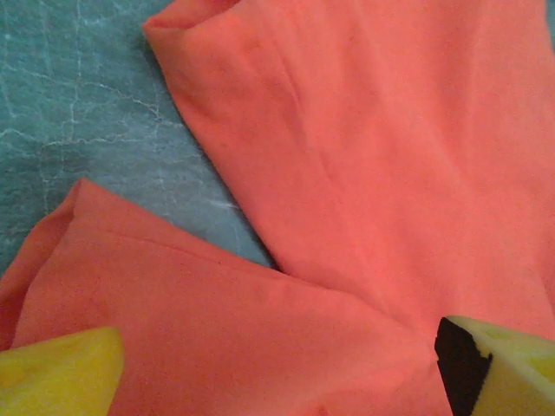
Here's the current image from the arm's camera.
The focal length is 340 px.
When the spot at x=402, y=174 and the spot at x=47, y=282 are compared by distance to the camera, the closer is the spot at x=47, y=282.
When the spot at x=391, y=204 and the spot at x=237, y=125 are compared by distance to the camera, the closer is the spot at x=237, y=125.
When the spot at x=282, y=173 and the spot at x=147, y=107 are compared by distance to the camera, the closer is the spot at x=147, y=107.
The camera sees the spot at x=113, y=95 at a depth of 4.6 inches.
The Euclidean distance from the spot at x=237, y=125 to the spot at x=47, y=282 measures 3.4 inches.
Measured in 3D, the distance from the spot at x=282, y=173 to the spot at x=113, y=95 is 2.8 inches.
